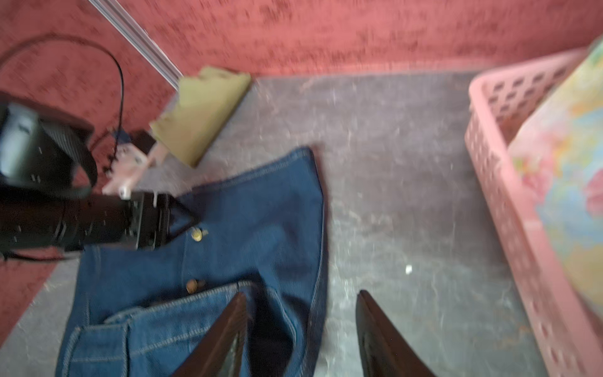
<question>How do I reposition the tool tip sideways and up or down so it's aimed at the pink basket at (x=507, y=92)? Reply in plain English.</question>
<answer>Correction is 207mm right and 71mm up.</answer>
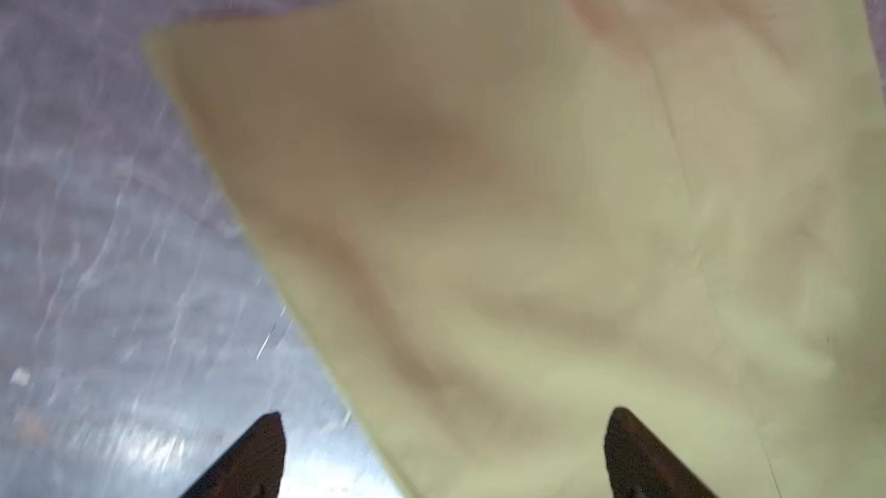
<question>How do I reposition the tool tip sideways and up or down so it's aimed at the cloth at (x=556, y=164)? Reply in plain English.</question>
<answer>Correction is 64mm right and 6mm up.</answer>
